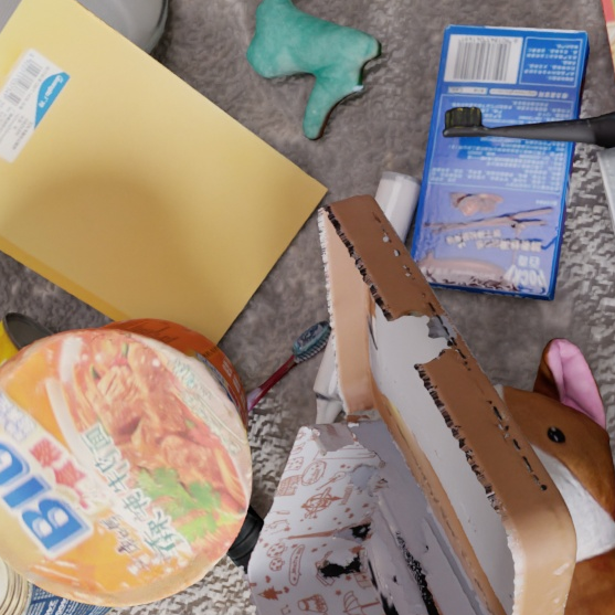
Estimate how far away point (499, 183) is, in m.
0.583
